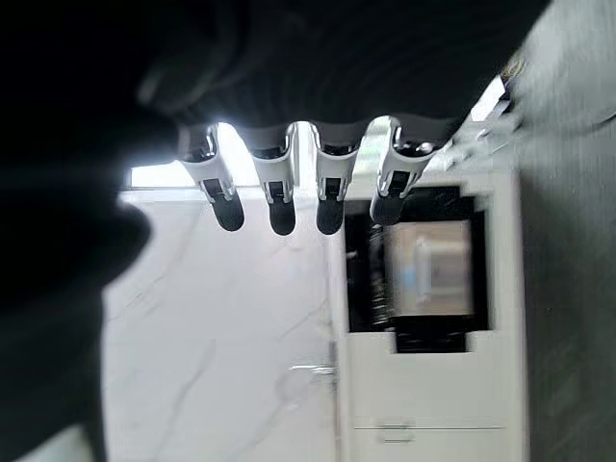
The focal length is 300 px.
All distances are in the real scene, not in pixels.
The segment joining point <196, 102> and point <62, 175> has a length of 2 centimeters.
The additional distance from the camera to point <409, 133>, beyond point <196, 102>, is 2 centimeters.
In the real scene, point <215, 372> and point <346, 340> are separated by 41 centimeters, point to point.
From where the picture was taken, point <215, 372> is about 92 centimeters away.
